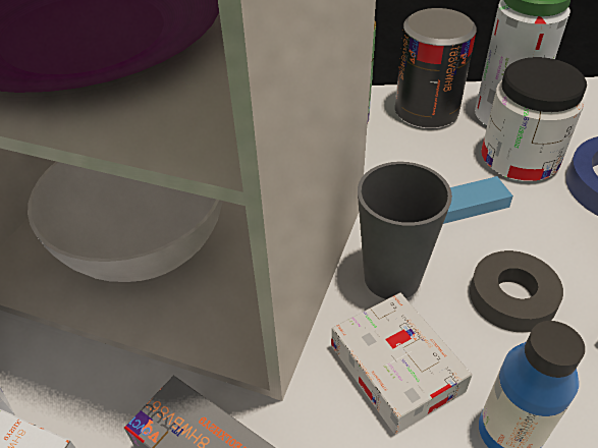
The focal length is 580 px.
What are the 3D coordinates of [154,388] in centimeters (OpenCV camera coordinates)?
(-11.0, 12.6, 44.6)

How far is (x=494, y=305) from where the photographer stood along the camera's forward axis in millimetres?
466

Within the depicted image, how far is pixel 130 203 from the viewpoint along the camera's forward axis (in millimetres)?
560

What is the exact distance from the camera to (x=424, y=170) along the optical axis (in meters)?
0.458

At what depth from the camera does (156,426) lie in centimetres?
38.5

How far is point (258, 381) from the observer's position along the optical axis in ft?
1.434

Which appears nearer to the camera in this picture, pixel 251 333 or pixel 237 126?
pixel 237 126

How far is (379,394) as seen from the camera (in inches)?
16.15

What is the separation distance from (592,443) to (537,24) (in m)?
0.373

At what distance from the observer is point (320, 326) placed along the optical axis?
0.480 meters

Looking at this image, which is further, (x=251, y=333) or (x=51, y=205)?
(x=51, y=205)

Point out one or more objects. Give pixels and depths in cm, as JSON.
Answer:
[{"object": "box", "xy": [399, 361], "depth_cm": 42.5}, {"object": "bottle", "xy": [532, 391], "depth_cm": 34.2}, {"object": "jar", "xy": [524, 30], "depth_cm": 56.1}]

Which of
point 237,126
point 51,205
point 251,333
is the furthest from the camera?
point 51,205

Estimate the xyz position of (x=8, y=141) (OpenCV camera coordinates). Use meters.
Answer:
(-0.161, -0.046, 0.325)

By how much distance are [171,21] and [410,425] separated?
1.071 ft

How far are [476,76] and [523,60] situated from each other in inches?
67.85

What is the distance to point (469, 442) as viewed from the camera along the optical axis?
41.0 centimetres

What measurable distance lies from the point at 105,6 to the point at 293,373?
30.5 centimetres
